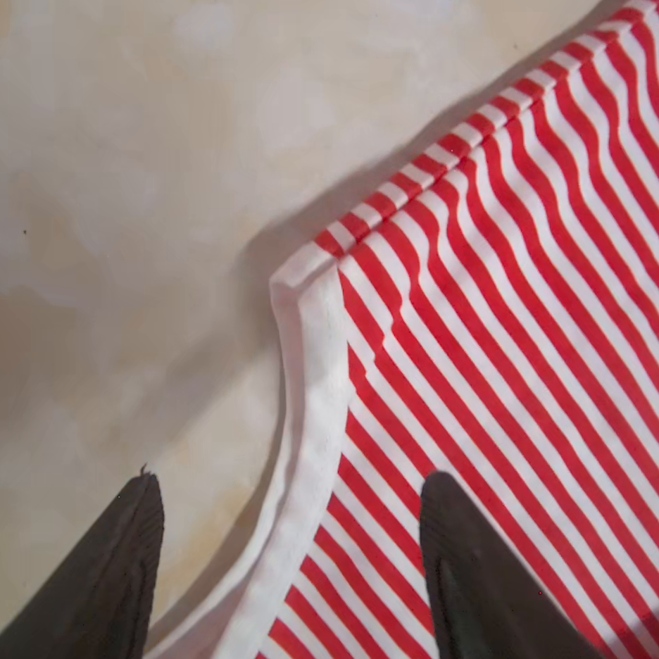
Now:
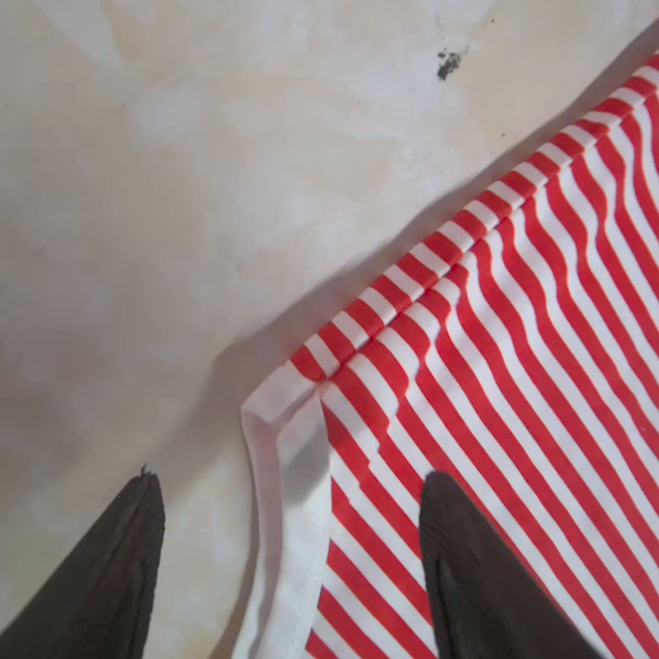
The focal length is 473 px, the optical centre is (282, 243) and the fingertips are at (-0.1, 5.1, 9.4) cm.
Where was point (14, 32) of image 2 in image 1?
out of view
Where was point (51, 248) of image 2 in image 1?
[113, 142]
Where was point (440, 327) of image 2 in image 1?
[450, 215]
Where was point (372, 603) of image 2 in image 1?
[387, 476]
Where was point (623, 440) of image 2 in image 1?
[640, 344]
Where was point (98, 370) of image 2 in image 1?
[149, 246]
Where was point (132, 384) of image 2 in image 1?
[176, 259]
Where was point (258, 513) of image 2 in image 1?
[285, 380]
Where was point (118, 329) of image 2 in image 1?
[166, 213]
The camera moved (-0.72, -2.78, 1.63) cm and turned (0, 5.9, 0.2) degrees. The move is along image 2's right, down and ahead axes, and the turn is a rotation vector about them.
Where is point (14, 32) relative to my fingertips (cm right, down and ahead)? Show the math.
Match in image 1: out of view, so can't triangulate
Depth by eye ~ 10.5 cm
Right of the camera ~ -6.0 cm
Down from the camera ~ -4.4 cm
From the fingertips = (right, down, depth) - fingertips = (-6.0, -4.4, 10.5) - (-0.1, 5.1, 9.4) = (-5.9, -9.5, 1.1) cm
Would the fingertips close on that exact spot? no
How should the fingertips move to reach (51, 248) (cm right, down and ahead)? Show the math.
Match in image 1: (113, 142)
Lens distortion: small
Corrected for the turn = (113, 142) rotated by (0, -5.9, -0.2) degrees = (55, 138)
Disparity in y = 138 - 248 = -110 px
Pixels from centre = 138 - 243 = -105 px
Depth = (focal length * move down - pixels from centre * move ahead) / disparity = (473 * (-2.78) - (-105) * 1.63) / (-110) = (-1314.94 - (-171.15)) / (-110) = -1143.79 / (-110) = 10.4 cm
Right of the camera = (x - centre x) * depth / focal length = (51 - 282) * 10.4 / 473 = -5.1 cm
Down from the camera = (y - centre y) * depth / focal length = (248 - 243) * 10.4 / 473 = 0.1 cm
From the fingertips = (right, down, depth) - fingertips = (-5.1, 0.1, 10.4) - (-0.1, 5.1, 9.4) = (-5.0, -5.0, 1.0) cm
Would the fingertips close on that exact spot? no
